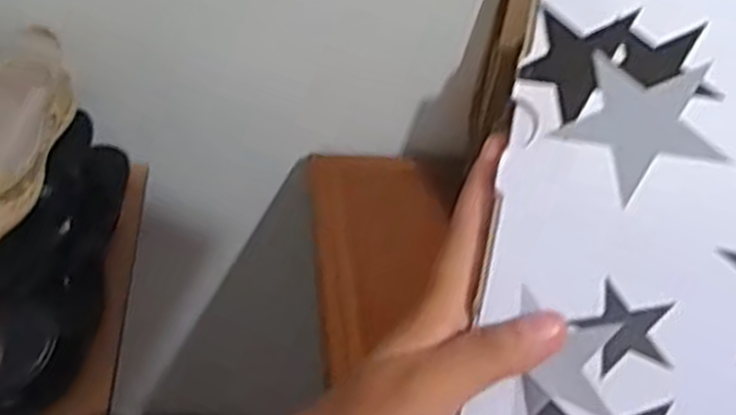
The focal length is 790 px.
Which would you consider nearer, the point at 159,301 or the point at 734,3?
the point at 734,3

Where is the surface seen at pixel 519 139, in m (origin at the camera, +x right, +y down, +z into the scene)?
(0.052, -0.026, 0.315)

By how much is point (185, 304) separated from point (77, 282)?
464 mm

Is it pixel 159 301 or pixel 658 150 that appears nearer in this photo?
pixel 658 150

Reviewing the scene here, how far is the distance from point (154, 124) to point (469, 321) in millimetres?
1071

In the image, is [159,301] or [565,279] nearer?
[565,279]

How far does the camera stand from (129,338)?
1.268m

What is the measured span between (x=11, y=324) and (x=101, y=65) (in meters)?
0.652

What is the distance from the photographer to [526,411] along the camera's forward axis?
29.6 centimetres

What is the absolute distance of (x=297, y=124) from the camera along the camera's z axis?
4.218 ft

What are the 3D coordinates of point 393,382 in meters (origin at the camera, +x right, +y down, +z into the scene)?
(0.006, 0.061, 0.291)

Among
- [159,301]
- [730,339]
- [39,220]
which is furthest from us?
[159,301]

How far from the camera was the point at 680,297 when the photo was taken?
298 millimetres

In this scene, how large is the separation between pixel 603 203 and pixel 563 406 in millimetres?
72

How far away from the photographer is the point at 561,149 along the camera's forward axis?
31.2 cm

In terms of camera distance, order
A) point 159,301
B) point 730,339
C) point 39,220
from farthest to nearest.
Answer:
point 159,301, point 39,220, point 730,339

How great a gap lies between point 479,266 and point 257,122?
101.1 centimetres

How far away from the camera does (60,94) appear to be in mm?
882

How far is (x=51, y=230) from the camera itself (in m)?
0.836

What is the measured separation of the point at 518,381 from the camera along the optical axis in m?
0.299

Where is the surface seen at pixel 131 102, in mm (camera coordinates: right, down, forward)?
(-396, -176, 1271)

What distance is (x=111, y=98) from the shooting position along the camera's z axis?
4.139 feet
